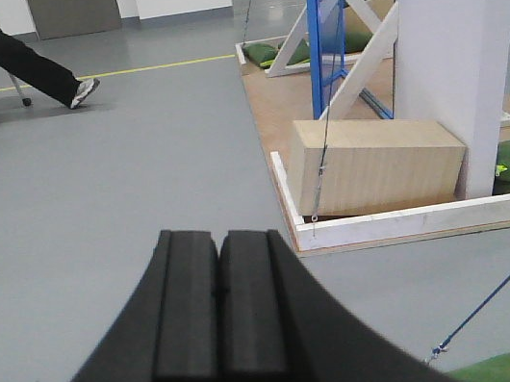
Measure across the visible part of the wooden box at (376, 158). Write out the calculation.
Physical size: about 30.0 cm
Opposite edges: (376, 120), (376, 212)
Apparent size = 212 - 120 = 92 px
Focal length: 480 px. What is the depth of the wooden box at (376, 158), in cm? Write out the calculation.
Distance from the camera = focal length * physical size / apparent size = 480 * 30.0 / 92 = 156.5 cm
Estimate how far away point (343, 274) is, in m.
1.379
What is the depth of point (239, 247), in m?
0.113
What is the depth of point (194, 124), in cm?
254.6
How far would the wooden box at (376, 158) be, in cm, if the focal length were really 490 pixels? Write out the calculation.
Distance from the camera = focal length * physical size / apparent size = 490 * 30.0 / 92 = 159.8 cm
